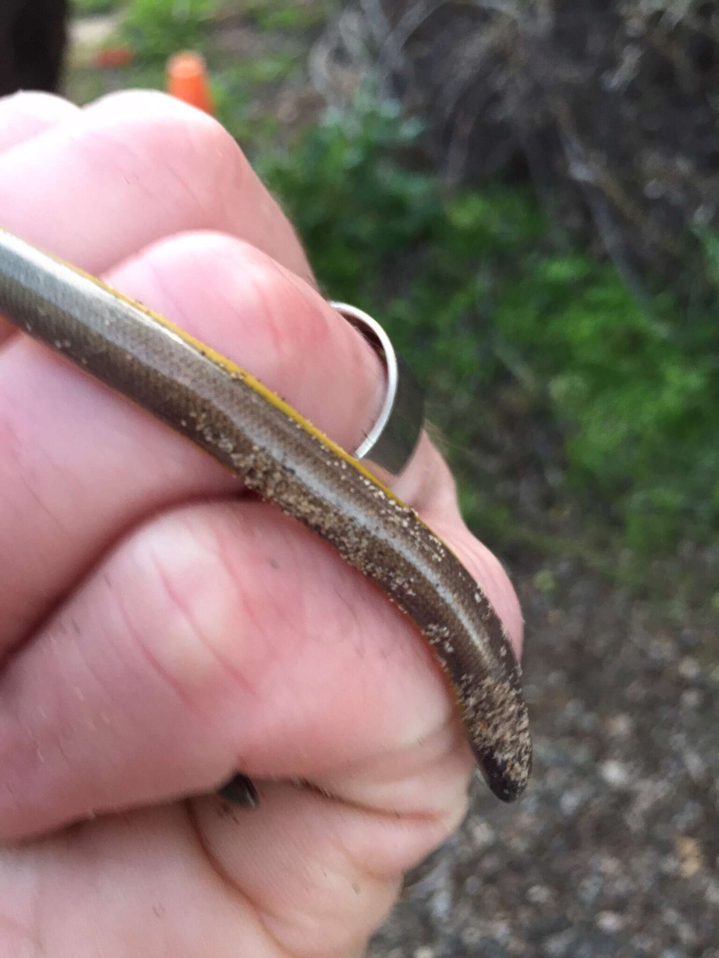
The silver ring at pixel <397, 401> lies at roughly 12.9 centimeters from the camera.
